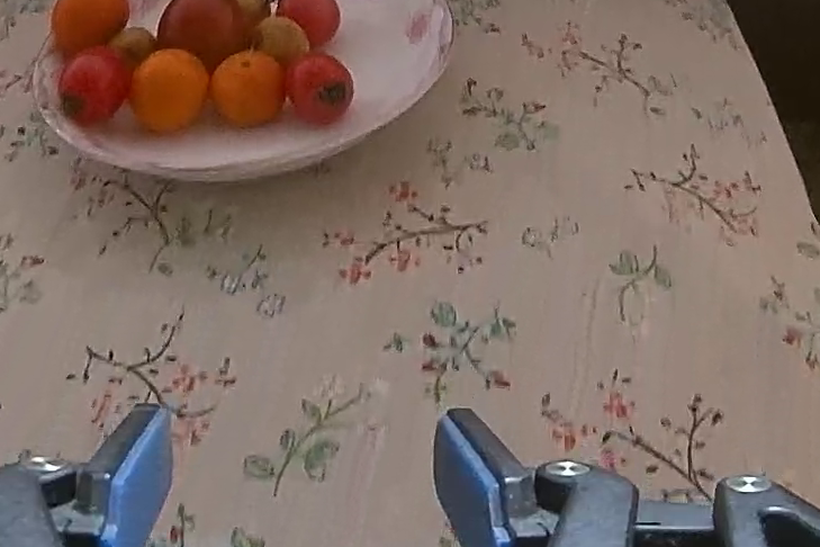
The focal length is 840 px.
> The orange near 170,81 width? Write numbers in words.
three centimetres
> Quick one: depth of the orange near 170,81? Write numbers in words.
thirty-four centimetres
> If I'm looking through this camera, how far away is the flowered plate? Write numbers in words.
thirty-seven centimetres
